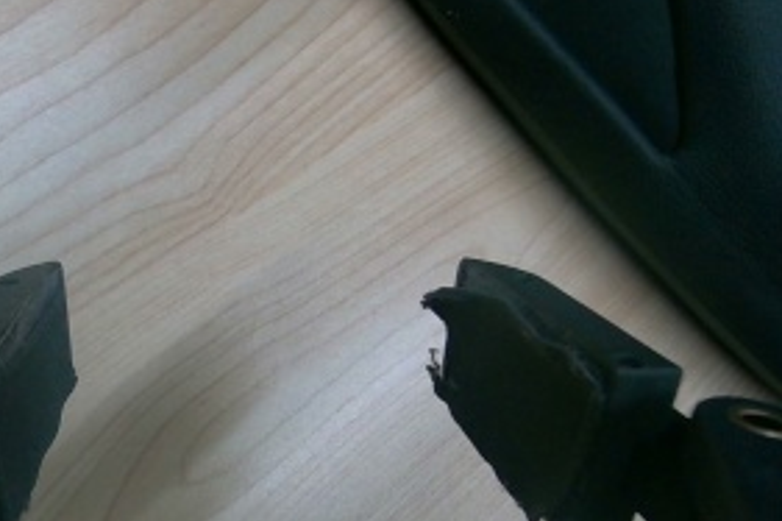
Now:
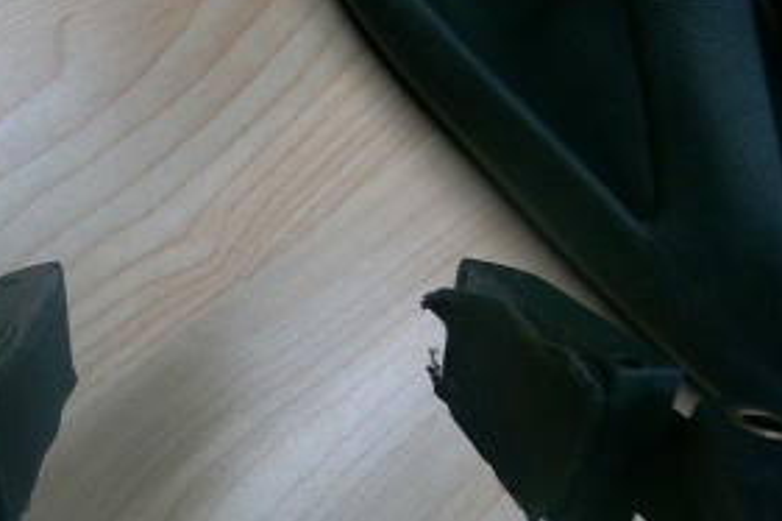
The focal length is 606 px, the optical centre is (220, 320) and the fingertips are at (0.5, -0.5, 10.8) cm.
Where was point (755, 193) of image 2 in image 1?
out of view
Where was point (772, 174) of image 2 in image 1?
out of view
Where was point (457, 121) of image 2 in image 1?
[478, 53]
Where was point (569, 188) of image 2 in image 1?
[587, 126]
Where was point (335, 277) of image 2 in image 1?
[330, 214]
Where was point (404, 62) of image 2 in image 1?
out of view
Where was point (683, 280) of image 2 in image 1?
[704, 223]
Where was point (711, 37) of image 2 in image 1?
out of view
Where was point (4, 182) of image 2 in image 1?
out of view
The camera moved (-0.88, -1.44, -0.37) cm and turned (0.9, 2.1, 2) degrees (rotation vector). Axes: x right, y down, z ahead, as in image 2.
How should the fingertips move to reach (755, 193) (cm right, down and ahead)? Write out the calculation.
Match in image 1: out of view, so can't triangulate
Depth by eye ≈ 15.8 cm
Right of the camera ≈ 14.1 cm
Down from the camera ≈ -3.4 cm
From the fingertips = (right, down, depth) - fingertips = (14.1, -3.4, 15.8) - (0.5, -0.5, 10.8) = (13.6, -2.9, 5.0) cm
Between the fingers? no
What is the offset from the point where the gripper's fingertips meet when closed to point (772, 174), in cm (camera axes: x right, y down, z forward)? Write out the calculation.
Match in image 1: out of view, so can't triangulate
Depth by eye ≈ 15.7 cm
Right of the camera = (x - centre x) * depth / focal length = (772 - 220) * 15.7 / 606 = 14.3 cm
Down from the camera = (y - centre y) * depth / focal length = (174 - 320) * 15.7 / 606 = -3.8 cm
From the fingertips = (right, down, depth) - fingertips = (14.3, -3.8, 15.7) - (0.5, -0.5, 10.8) = (13.8, -3.3, 4.9) cm
Between the fingers? no
